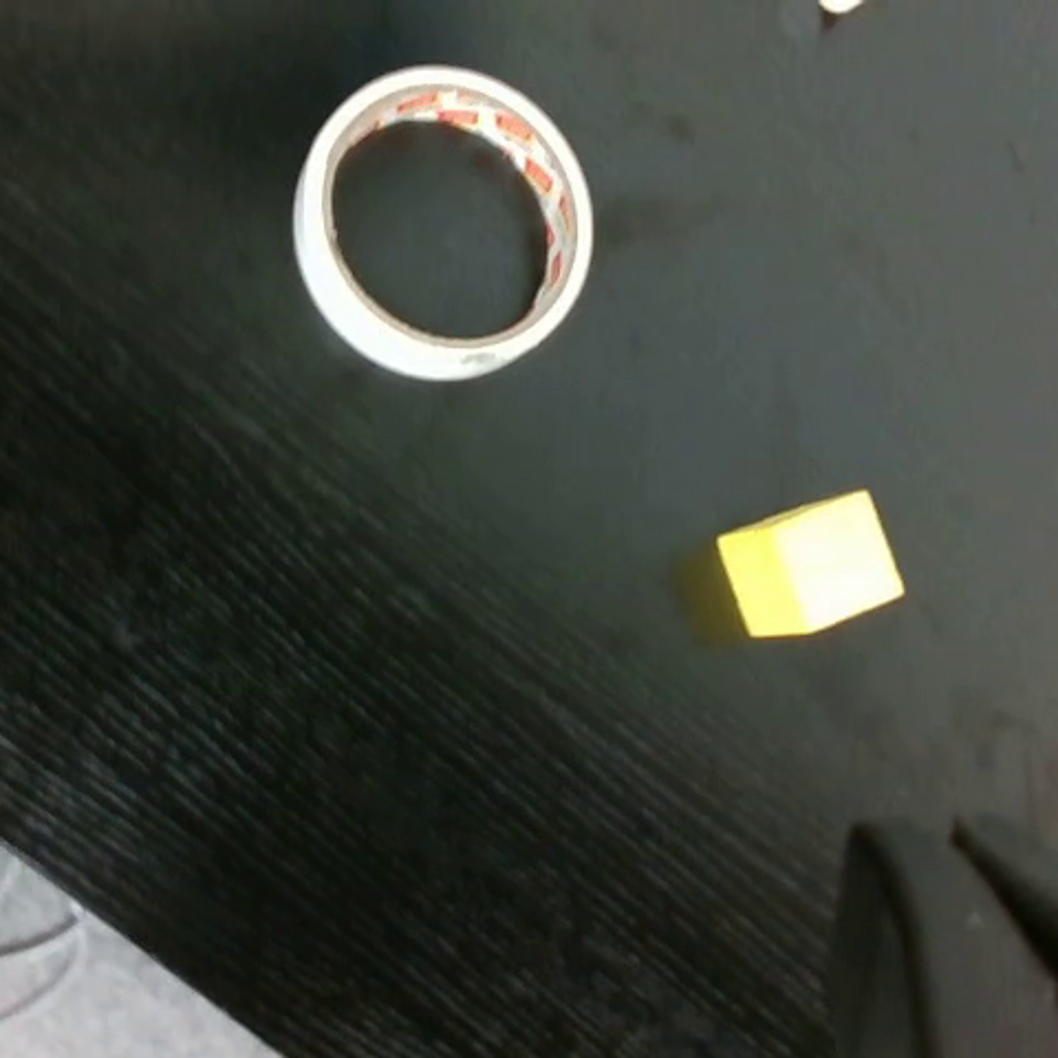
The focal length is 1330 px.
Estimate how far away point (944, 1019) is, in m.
0.081
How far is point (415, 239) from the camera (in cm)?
42.9
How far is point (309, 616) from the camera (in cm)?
40.8
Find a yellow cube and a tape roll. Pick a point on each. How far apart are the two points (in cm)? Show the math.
Yellow cube: pixel (807, 563), depth ≈ 41.7 cm
Tape roll: pixel (444, 219), depth ≈ 43.2 cm
Difference in the image plane ≈ 15.8 cm
Depth difference = 43.2 − 41.7 = 1.5 cm
Straight-line distance = √(difference in the image plane² + depth difference²) = √(15.8² + 1.5²) = 15.9 cm
